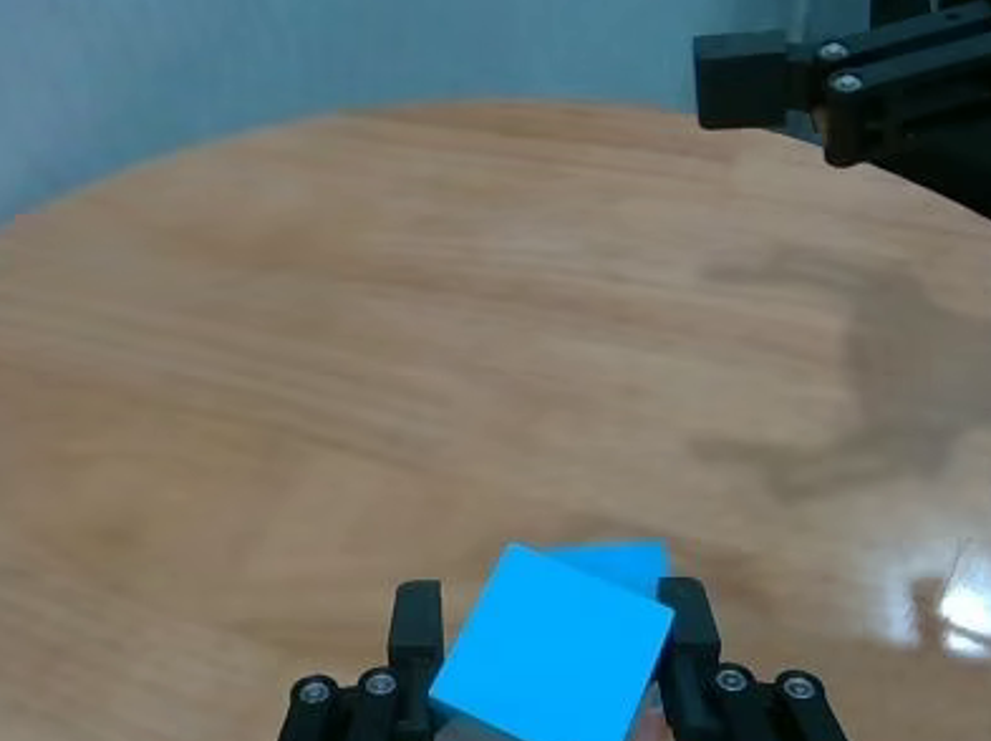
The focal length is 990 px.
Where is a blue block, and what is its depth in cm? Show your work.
Location: (540, 686)
Edges: (456, 644), (634, 721)
Apparent size = sqrt((634 - 456)^2 + (721 - 644)^2) = 194 px
Physical size: about 2.9 cm
Distance from the camera = focal length * physical size / apparent size = 990 * 2.9 / 194 = 14.8 cm
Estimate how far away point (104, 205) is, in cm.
47.2
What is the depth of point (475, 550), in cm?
31.8
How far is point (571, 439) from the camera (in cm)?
34.5
